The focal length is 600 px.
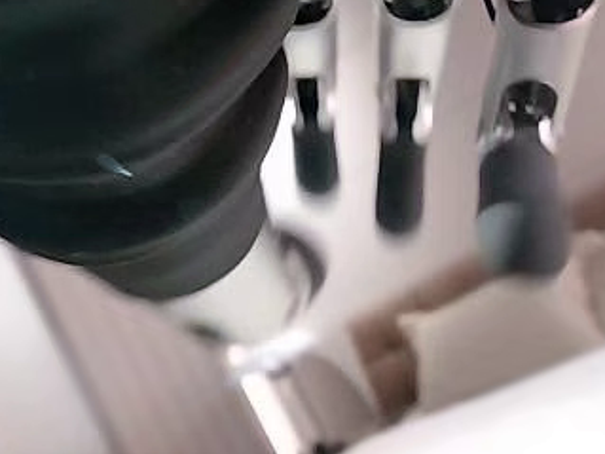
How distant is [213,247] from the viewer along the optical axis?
0.095 metres

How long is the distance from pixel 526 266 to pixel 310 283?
0.063 metres

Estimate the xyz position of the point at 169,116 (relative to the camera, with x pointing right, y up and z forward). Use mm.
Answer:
(-14, 12, 67)

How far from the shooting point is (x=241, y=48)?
71mm

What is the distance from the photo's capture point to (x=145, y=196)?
0.076 meters

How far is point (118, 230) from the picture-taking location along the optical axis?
7.8 centimetres

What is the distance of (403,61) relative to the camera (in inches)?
5.82

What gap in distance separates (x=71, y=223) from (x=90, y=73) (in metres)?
0.023

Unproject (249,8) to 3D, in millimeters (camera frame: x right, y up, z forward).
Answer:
(-6, 24, 71)

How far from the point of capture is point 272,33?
0.249 ft

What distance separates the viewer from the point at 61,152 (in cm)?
6.4

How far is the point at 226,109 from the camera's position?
77mm

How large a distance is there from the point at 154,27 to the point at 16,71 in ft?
0.044

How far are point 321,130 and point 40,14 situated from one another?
15.0 centimetres

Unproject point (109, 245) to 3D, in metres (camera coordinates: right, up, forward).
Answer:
(-0.025, -0.003, 0.080)

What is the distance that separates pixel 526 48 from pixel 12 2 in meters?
0.103

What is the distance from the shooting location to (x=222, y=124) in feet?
0.262
